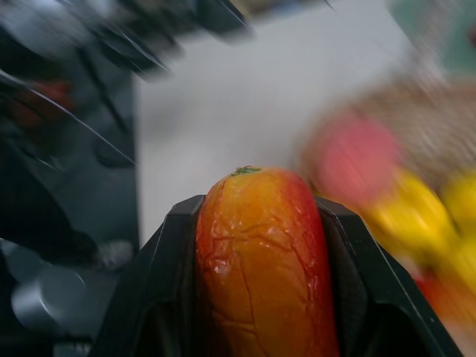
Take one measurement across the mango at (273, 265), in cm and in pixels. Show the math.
Real size ≈ 3.1 cm
Endpoints: (198, 273), (328, 260)
Size in pixels = √((328 - 198)² + (273 - 260)²) = 131 px
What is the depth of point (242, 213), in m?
0.07
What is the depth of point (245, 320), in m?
0.06
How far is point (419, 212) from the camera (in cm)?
20.3
